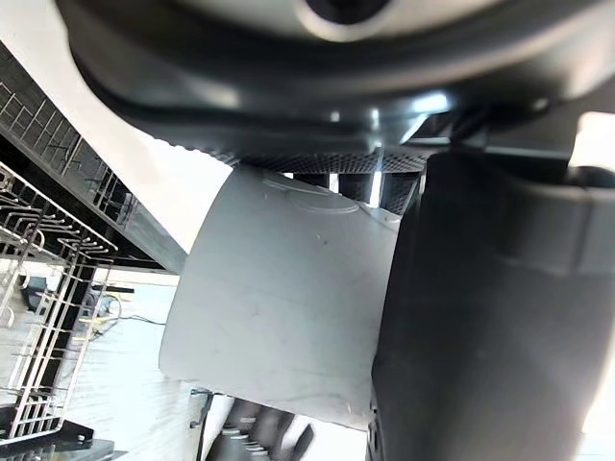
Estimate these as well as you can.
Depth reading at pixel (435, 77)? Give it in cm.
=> 4.5 centimetres.
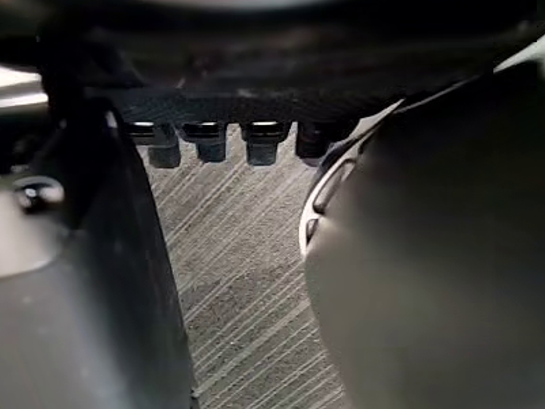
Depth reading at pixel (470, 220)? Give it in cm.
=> 11.6 centimetres.
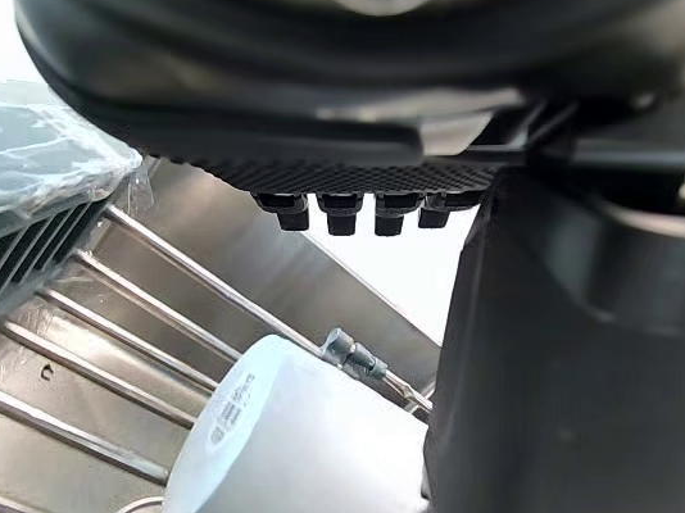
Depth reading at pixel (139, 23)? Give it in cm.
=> 4.3 centimetres.
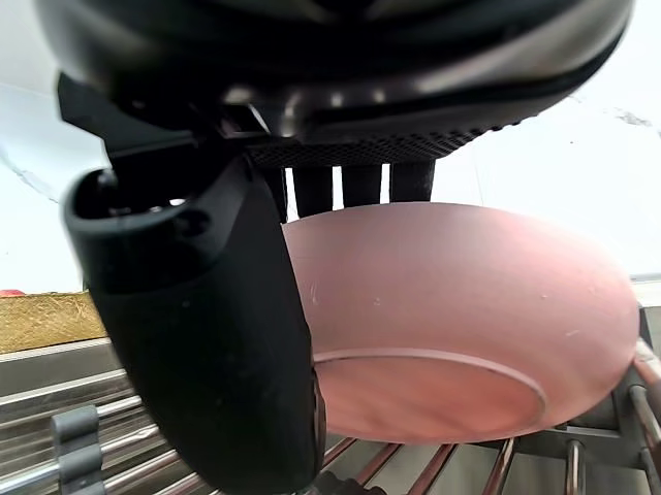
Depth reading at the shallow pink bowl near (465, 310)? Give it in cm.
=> 8.9 centimetres.
